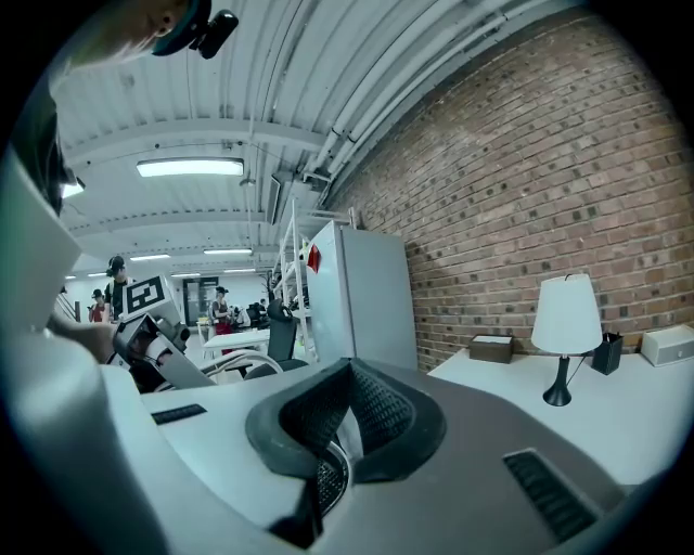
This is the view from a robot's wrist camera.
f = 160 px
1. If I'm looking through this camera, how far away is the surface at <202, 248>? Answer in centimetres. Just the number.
365.8
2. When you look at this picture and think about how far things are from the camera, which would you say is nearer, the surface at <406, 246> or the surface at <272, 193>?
surface at <406, 246>
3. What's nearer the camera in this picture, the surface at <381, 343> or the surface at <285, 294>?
surface at <381, 343>
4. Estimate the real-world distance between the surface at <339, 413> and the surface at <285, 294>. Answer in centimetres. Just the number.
221.8
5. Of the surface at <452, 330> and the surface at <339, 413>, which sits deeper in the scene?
surface at <452, 330>
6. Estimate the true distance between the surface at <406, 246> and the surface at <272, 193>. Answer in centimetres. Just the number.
201.7
